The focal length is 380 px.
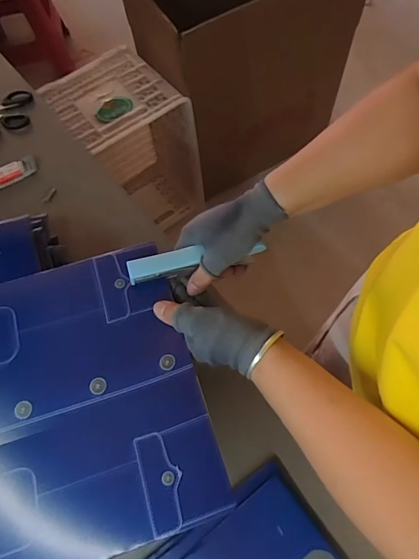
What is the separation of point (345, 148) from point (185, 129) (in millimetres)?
905

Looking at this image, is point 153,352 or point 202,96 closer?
point 153,352

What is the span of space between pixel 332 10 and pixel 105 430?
3.765 feet

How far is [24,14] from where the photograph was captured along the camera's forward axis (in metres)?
1.648

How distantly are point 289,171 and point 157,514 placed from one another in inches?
13.23

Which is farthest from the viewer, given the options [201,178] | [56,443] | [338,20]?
[201,178]

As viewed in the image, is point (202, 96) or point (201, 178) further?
point (201, 178)

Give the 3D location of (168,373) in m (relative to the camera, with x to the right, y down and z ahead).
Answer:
(-0.040, 0.093, 0.376)

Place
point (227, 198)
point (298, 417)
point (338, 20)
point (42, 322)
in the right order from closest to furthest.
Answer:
1. point (298, 417)
2. point (42, 322)
3. point (338, 20)
4. point (227, 198)

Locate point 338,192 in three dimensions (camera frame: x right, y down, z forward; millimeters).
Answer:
(130, -87, 387)

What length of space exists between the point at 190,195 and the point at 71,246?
0.907 metres

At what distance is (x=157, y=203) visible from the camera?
4.920 feet

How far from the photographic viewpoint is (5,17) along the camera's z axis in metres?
1.770

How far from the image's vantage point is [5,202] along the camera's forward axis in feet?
2.050

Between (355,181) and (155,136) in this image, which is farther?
(155,136)

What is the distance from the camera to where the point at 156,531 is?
0.309 meters

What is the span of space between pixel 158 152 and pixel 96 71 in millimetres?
417

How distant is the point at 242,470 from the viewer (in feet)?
1.457

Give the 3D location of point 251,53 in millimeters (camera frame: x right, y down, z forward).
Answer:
(110, -589, 1016)

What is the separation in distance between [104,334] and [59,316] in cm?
5.2

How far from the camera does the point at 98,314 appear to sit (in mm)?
411

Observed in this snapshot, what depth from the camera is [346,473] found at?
0.919 ft

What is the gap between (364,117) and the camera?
0.357 meters
